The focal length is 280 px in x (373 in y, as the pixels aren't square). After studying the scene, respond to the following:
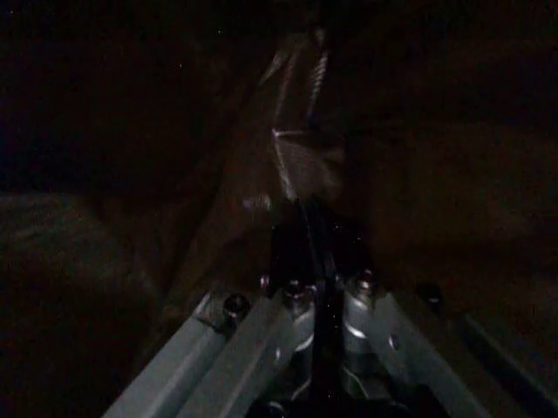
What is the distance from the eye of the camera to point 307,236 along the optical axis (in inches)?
4.67
